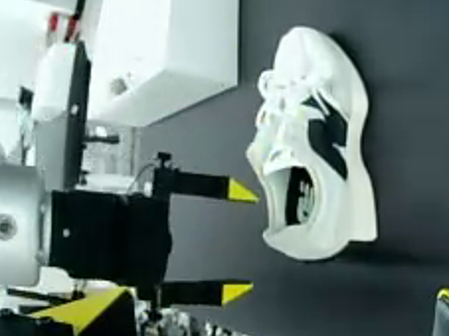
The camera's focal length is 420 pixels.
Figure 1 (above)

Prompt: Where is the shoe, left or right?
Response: right

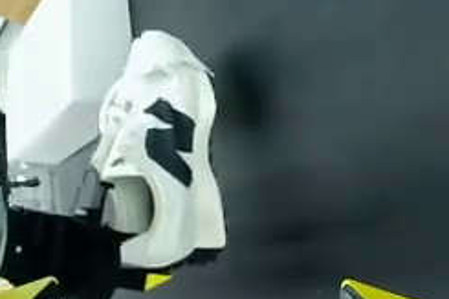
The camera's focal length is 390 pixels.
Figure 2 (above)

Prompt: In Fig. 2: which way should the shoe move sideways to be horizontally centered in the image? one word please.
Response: right

